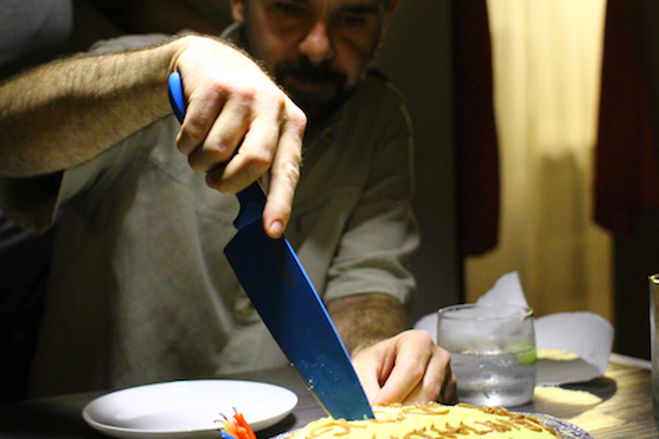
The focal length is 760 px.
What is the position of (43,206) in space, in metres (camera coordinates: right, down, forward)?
(-0.53, -0.02, 1.40)

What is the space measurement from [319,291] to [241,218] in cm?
87

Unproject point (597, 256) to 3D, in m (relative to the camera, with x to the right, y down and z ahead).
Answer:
(1.07, 0.15, 3.05)

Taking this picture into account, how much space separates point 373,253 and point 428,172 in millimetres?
601

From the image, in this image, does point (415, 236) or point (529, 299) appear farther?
point (529, 299)

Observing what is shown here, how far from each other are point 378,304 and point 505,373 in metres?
0.49

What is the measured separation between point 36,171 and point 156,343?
1.53 feet

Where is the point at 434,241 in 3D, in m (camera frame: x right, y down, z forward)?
(0.29, 0.06, 2.10)

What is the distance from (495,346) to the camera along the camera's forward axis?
95 cm

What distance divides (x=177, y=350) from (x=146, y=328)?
80mm

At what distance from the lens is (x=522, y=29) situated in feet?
9.26

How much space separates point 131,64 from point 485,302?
653mm

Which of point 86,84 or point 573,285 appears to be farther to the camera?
point 573,285

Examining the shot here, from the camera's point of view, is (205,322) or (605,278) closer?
(205,322)

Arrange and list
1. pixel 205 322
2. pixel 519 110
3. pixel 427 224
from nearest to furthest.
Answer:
1. pixel 205 322
2. pixel 427 224
3. pixel 519 110

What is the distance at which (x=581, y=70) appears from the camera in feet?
9.81

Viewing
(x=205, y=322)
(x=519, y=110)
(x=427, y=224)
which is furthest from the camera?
(x=519, y=110)

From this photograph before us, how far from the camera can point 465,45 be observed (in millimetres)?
2159

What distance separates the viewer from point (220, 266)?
160 cm

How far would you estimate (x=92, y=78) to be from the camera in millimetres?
1145

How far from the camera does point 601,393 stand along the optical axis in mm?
1025

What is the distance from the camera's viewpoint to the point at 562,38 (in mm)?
2916

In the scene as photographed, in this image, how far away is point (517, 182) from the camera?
2.83 meters
